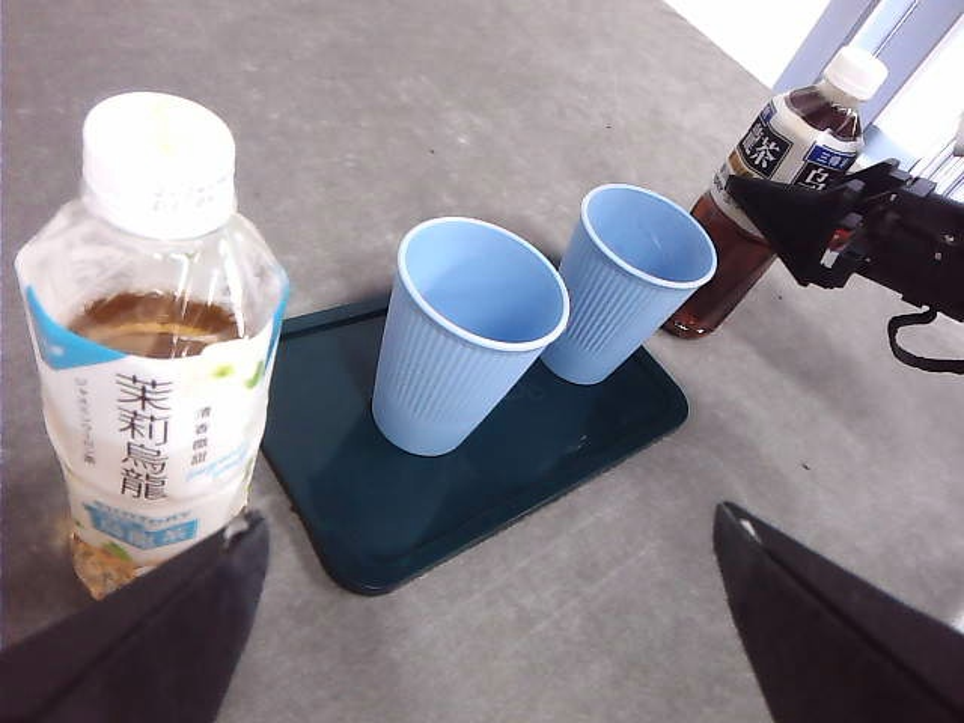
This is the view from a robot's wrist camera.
For a loop over y counting down from height-1 in top-left-origin pixel coordinates, which is reached first, the blue cup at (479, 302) or the cap at (158, 154)?
=> The blue cup.
If the image were mirrored left-to-right, which side would the cap at (158, 154) be on relative to the blue cup, right or left?
=> Right.
Pushing the bottle at (155, 289) away from the blue cup: left or right, camera view?
=> Left.
Moving the blue cup and the cap at (158, 154) only sideways so that one eclipses the other as seen from the camera, which gets eclipsed, the cap at (158, 154) or the blue cup?
=> The blue cup.
From the camera's view, which side of the gripper is the bottle at (155, 289) not on, right or left?
=> Right.
If a portrait-mode effect kept the foreground crisp and blurred the background, which of the cap at (158, 154) or the blue cup would end up sharper?
=> The cap.
